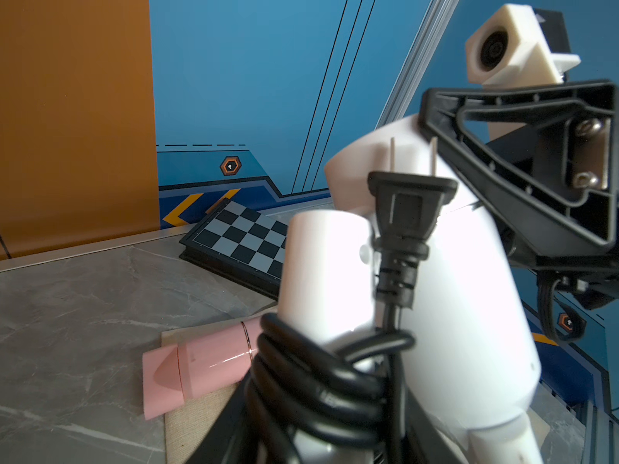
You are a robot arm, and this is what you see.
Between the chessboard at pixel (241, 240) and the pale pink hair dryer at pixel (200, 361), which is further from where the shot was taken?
The chessboard.
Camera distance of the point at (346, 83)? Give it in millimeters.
589 mm.
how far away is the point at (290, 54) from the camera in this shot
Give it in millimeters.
476 mm.
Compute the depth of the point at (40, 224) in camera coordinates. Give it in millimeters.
416 mm.
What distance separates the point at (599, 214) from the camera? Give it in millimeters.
81 mm.
